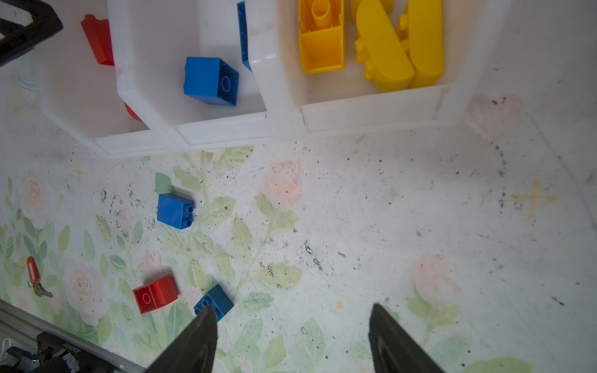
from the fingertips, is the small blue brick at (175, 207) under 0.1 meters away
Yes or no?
no
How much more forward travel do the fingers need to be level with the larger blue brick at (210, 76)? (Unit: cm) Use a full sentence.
Measured along the approach axis, the fingertips are short of the larger blue brick at (210, 76) by 15.5 centimeters.
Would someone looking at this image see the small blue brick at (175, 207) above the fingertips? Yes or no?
Yes.
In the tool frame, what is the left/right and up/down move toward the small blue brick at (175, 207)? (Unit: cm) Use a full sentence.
To center the small blue brick at (175, 207) on the tool axis, the gripper moves 14.4 centimeters left and 3.9 centimeters down.
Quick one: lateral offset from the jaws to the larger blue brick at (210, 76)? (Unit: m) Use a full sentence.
Lining my fingers up with the larger blue brick at (210, 76) takes a sideways move of 0.079 meters left.
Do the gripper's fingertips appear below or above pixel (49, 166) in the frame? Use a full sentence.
In the frame, the gripper's fingertips are below pixel (49, 166).
